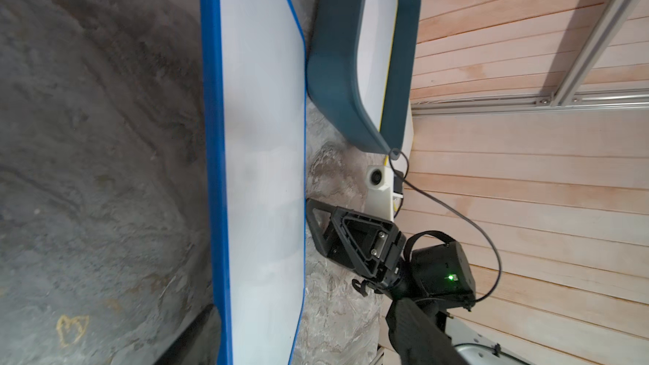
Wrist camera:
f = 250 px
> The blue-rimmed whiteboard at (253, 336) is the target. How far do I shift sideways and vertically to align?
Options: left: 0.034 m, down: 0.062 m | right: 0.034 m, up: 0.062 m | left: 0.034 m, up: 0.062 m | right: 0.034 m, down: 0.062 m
left: 0.034 m, down: 0.062 m
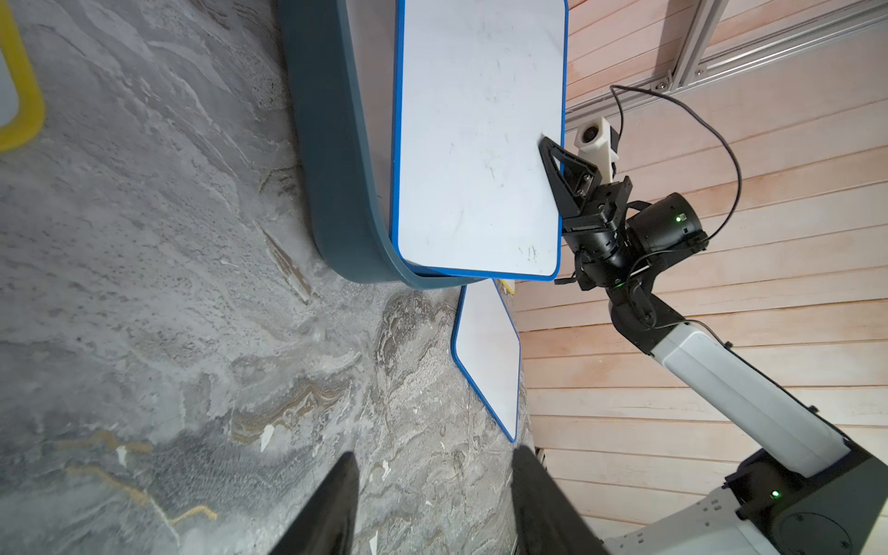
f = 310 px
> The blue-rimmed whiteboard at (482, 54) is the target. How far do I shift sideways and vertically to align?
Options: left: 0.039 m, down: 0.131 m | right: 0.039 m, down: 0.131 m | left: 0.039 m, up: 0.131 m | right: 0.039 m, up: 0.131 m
right: 0.039 m, up: 0.131 m
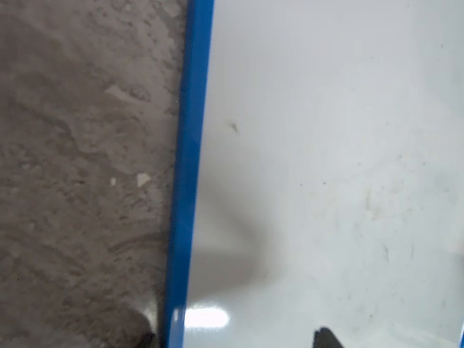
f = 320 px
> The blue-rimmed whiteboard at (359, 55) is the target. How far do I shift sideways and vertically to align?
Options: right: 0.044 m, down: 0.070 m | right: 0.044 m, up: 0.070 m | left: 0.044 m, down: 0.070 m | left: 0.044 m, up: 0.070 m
right: 0.044 m, up: 0.070 m
